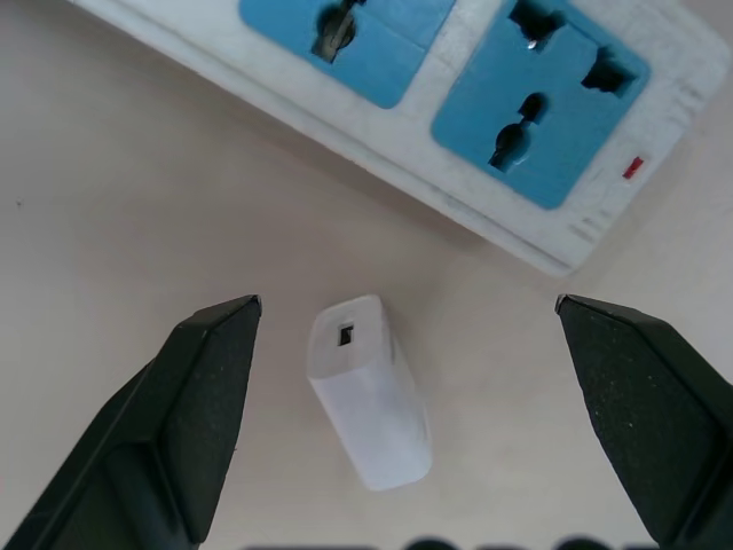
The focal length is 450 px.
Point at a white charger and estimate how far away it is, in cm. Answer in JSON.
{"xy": [369, 393], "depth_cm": 11.6}
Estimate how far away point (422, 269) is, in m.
0.135
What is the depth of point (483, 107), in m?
0.095
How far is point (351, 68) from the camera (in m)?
0.090
